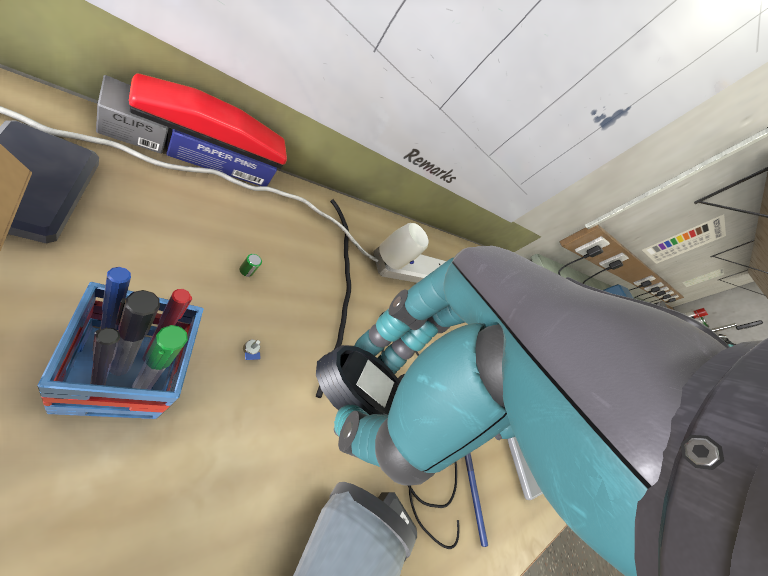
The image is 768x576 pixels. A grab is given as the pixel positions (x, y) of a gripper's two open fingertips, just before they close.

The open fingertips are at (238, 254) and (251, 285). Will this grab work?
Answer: Yes

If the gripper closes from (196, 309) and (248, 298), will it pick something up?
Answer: No

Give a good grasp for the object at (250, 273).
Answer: [[233, 259], [262, 278]]

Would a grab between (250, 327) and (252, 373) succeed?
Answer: Yes

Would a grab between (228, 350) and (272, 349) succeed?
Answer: Yes

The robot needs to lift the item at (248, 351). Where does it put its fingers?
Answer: [[233, 350], [268, 349]]

